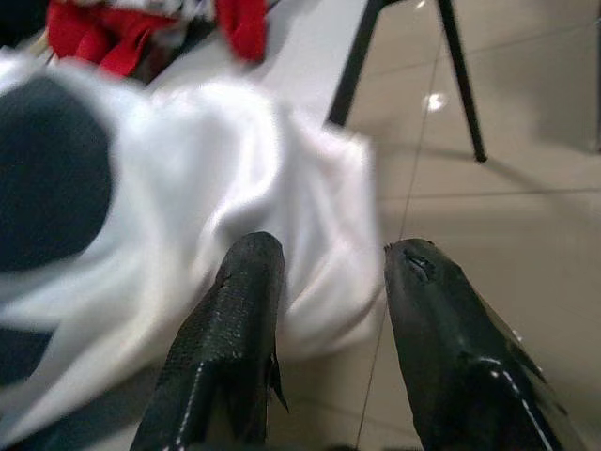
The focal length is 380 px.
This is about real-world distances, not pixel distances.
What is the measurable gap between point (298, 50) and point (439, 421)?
227 mm

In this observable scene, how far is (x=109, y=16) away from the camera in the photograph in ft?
1.120

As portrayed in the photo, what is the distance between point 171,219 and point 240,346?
0.171 ft

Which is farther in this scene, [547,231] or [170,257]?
[547,231]

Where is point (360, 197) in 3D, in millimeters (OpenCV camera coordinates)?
(20, -11, 132)

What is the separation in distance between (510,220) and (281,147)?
86.5 cm

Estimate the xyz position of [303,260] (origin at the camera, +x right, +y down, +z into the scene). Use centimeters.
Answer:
(0.0, 0.9, 11.7)

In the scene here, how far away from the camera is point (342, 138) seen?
0.490ft

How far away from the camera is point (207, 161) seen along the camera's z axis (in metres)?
0.115

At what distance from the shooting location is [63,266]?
88 mm

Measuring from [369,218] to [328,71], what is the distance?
4.62 inches

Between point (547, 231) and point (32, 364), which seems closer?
point (32, 364)

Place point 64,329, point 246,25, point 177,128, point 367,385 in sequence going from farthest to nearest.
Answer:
1. point 367,385
2. point 246,25
3. point 177,128
4. point 64,329

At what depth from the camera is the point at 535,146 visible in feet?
2.937

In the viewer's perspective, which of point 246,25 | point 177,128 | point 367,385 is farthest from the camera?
point 367,385

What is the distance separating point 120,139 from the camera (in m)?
0.104

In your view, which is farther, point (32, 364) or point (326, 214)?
point (326, 214)

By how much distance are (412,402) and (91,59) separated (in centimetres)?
41.0

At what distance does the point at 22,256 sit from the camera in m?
0.084

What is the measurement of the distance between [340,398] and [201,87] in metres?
0.805

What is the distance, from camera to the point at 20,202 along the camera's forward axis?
85mm

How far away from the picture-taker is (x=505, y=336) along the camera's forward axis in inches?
2.41

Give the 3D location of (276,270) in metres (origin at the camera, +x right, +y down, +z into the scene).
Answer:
(-0.006, 0.009, 0.086)
